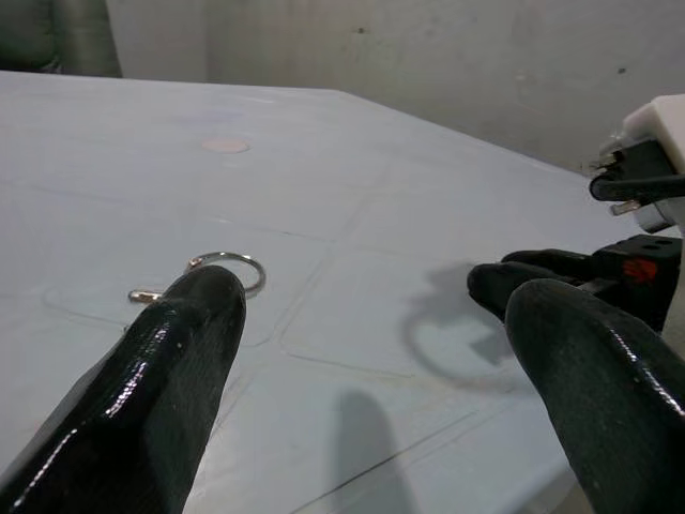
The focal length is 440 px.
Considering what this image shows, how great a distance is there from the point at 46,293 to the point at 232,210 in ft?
0.447

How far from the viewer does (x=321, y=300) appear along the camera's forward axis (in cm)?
23.2

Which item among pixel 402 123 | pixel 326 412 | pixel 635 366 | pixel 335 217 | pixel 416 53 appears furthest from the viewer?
pixel 416 53

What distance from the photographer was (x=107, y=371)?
0.201ft

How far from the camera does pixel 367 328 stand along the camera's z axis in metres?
0.217

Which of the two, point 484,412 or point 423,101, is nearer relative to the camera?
point 484,412

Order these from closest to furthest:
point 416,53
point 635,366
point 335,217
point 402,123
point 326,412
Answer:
point 635,366 < point 326,412 < point 335,217 < point 402,123 < point 416,53

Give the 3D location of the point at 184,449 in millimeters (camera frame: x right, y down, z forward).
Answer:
(-27, 32, 70)

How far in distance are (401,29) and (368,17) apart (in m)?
0.104

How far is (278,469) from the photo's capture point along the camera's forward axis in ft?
0.471

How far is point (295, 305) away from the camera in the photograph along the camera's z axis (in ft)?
0.740

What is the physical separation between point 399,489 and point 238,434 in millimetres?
59

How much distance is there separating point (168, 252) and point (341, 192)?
17.1 cm

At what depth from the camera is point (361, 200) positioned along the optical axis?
37.0 cm

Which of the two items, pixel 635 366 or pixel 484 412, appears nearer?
pixel 635 366

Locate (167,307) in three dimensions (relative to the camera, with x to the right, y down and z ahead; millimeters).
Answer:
(-31, 10, 73)

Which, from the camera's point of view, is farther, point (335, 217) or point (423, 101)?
point (423, 101)

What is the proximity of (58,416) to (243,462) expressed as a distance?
0.100m

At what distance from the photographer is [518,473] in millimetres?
153

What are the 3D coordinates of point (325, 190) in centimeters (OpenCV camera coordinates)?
(-1.9, -5.5, 38.2)

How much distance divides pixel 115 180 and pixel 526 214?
1.147 feet

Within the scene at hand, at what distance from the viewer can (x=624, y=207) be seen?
0.184m

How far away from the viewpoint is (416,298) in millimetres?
246
